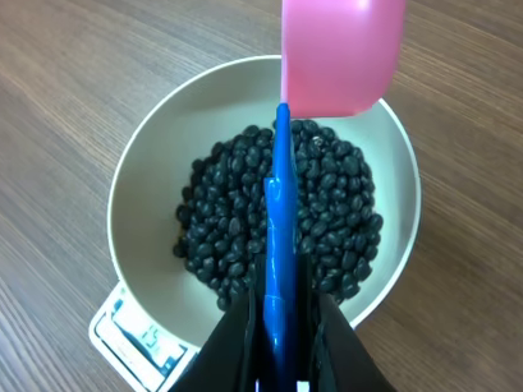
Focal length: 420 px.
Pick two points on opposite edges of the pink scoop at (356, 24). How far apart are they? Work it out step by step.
Physical size ≈ 3.3 cm
Edges: (283, 24), (402, 24)
Size in the image = 402 − 283 = 119 px
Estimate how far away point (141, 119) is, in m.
0.378
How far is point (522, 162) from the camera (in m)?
0.297
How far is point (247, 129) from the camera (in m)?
0.292
